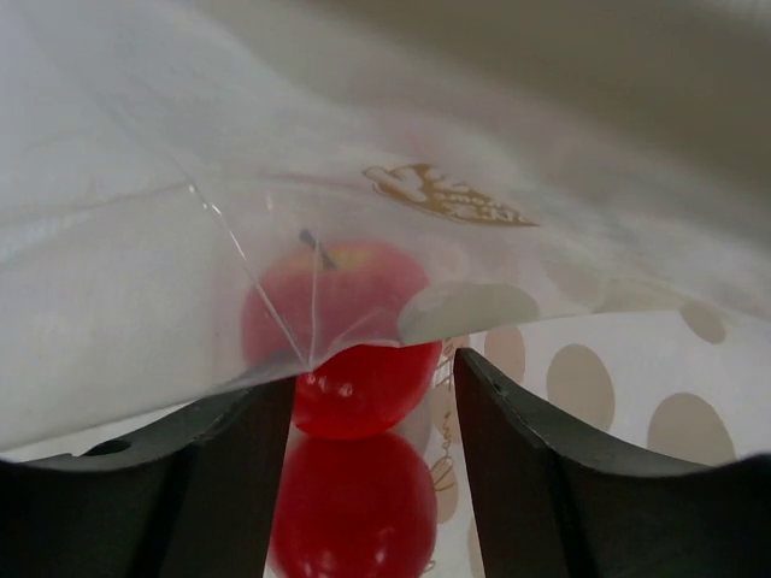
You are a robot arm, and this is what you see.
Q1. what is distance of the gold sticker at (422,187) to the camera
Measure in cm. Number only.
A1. 21.3

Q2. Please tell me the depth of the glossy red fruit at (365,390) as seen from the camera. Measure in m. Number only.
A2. 0.147

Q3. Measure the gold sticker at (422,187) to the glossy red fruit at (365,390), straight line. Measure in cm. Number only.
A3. 10.5

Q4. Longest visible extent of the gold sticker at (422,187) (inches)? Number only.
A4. 2.9

